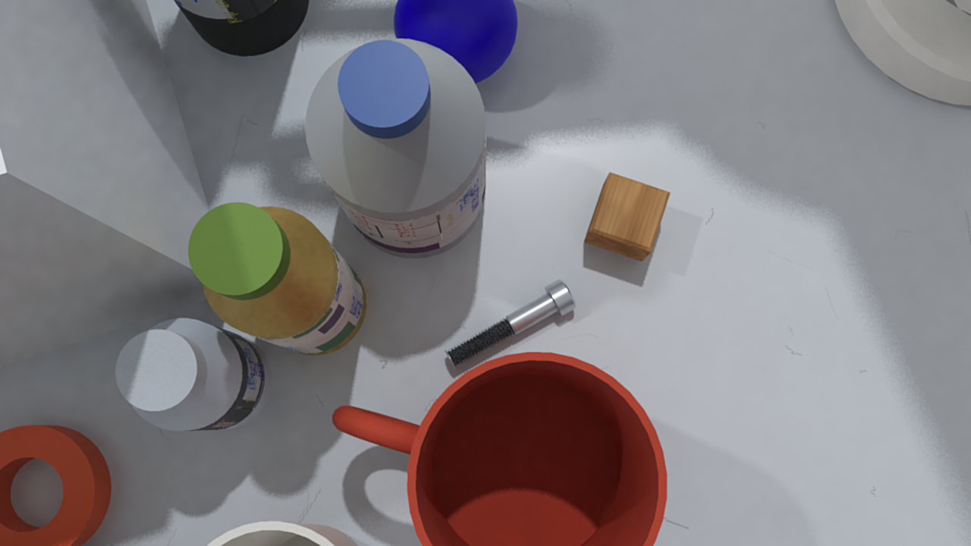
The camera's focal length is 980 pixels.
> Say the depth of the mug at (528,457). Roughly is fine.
about 17in
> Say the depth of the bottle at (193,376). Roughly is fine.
about 14in
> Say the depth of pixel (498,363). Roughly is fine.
about 14in
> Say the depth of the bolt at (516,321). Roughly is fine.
about 18in
